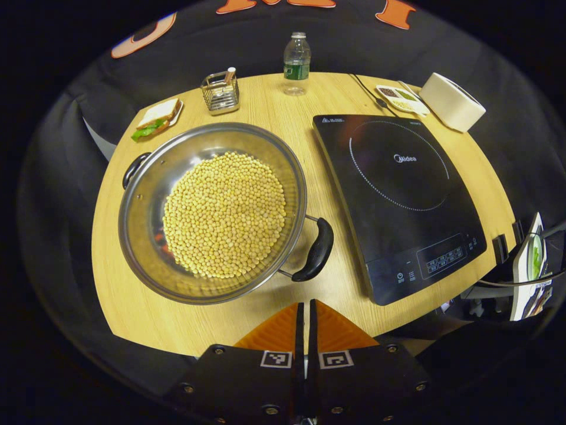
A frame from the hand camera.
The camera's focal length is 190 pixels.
Input: What's the camera depth reading for point (270, 139)?
Output: Estimated at 21 cm.
Input: How far is point (433, 131) away from point (275, 201)?
Output: It comes to 45 cm.
Input: Let me know the depth of point (275, 201).
Output: Close to 24 cm.
Input: Any idea how far point (176, 280) is from point (323, 85)?
Output: Best guess: 54 cm.
Input: Checking: how far is point (433, 131) from my camera right now?
Output: The camera is 32 cm from point (433, 131).
Input: Is point (374, 290) nearer the camera than point (344, 199), or is it the reverse?
Output: Point (374, 290).
Input: Find the real distance, not the image one, between point (344, 199) and point (270, 139).
Output: Approximately 12 cm.
